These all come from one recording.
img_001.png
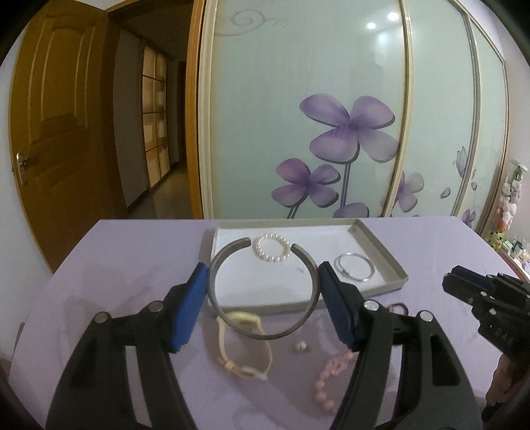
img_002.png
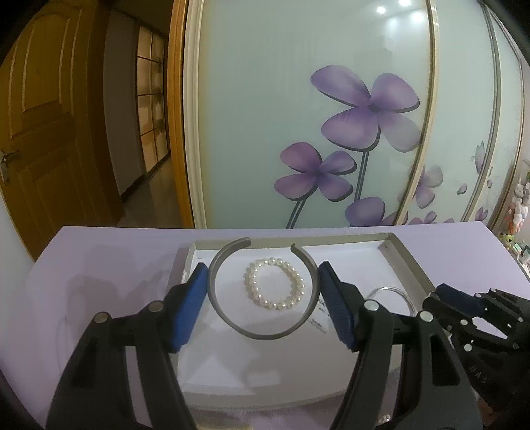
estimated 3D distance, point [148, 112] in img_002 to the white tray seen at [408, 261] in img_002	2870 mm
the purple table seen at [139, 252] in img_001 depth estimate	319 mm
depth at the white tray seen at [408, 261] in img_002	236 mm
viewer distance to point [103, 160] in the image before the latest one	1167 mm
